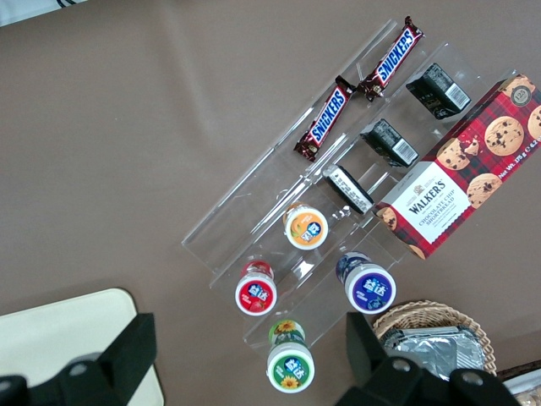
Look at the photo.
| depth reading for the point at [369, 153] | 56.9 centimetres |
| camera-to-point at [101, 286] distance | 58.8 centimetres |
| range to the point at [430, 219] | 40.1 centimetres |
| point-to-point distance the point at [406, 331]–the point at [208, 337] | 33.8 centimetres |
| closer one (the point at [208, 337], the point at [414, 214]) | the point at [414, 214] |
